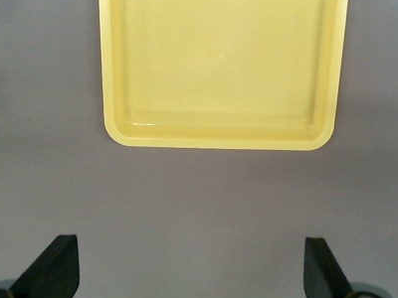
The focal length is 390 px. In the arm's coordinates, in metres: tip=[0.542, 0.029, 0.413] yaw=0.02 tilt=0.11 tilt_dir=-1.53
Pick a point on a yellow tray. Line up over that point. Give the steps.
Yellow tray: at (224, 50)
Spot straight below the gripper: (210, 83)
Gap right in the picture ≈ 0.021 m
Gap up in the picture ≈ 0.049 m
Picture right, in the arm's axes = (cos(yaw), sin(yaw)) = (cos(0.02), sin(0.02)) = (1.000, 0.020)
Picture up, in the arm's axes = (-sin(yaw), cos(yaw)) = (-0.020, 1.000)
Move = gap right × picture right + gap up × picture up = 0.021 × (1.000, 0.020) + 0.049 × (-0.020, 1.000) = (0.020, 0.049) m
Target = tip + move = (0.542, 0.029) + (0.020, 0.049) = (0.562, 0.078) m
Length of the move = √(0.020² + 0.049²) = 0.053 m
Lined up before the move (within 0.02 m)? 0.053 ≥ 0.02, so no
